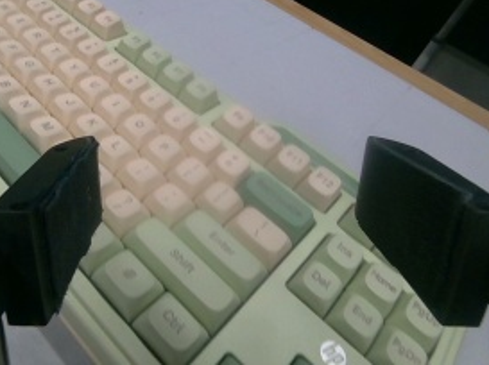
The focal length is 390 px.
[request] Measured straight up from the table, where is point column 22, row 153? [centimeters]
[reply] 2.8cm
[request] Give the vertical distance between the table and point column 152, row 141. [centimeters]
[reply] 3.1cm
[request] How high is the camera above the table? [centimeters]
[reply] 16.3cm
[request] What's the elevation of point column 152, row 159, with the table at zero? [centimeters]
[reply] 2.8cm
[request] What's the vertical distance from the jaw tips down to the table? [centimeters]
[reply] 8.5cm
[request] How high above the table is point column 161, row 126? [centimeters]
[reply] 3.0cm
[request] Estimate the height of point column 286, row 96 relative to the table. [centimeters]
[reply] 0.0cm
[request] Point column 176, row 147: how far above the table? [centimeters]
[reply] 3.2cm
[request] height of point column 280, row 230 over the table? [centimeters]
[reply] 3.3cm
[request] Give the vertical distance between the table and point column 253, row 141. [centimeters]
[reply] 3.6cm
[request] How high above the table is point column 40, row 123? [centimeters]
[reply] 3.0cm
